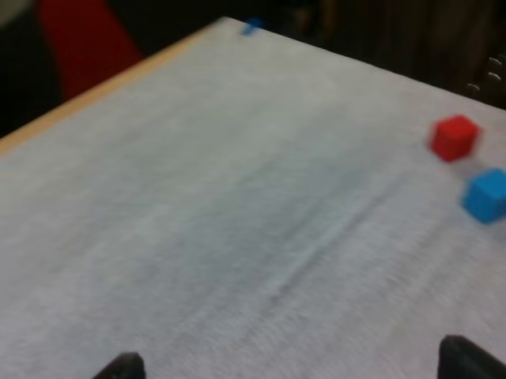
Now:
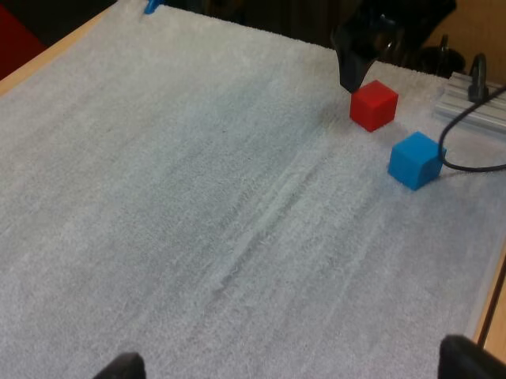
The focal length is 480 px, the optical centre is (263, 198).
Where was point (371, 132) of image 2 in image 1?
[447, 163]
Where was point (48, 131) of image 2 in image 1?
[140, 134]
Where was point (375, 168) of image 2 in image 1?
[447, 199]
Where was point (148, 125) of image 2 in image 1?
[229, 137]
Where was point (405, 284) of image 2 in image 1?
[467, 318]
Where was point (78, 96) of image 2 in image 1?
[170, 106]
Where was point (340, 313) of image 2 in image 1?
[394, 336]
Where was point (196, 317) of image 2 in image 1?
[252, 319]
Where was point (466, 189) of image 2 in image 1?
out of view
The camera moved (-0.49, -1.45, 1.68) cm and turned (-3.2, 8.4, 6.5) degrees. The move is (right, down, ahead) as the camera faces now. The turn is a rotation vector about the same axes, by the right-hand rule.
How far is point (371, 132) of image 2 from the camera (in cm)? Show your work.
Same point in image 1: (447, 163)
Lens distortion: small
With the camera's turn undone = (447, 163) rotated by (3.2, -8.4, -6.5) degrees = (365, 122)
Disparity in y = 122 - 132 = -10 px
Pixels from centre = 122 - 198 = -76 px
Depth = (focal length * move down - pixels from centre * move ahead) / disparity = (480 * (-1.45) - (-76) * 1.68) / (-10) = (-696 - (-127.68)) / (-10) = -568.32 / (-10) = 56.8 cm
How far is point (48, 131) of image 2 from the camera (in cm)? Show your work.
Same point in image 1: (140, 134)
Lens distortion: small
With the camera's turn undone = (140, 134) rotated by (3.2, -8.4, -6.5) degrees = (52, 122)
Disparity in y = 122 - 131 = -9 px, too small to triangulate
Depth ≈ 62.1 cm
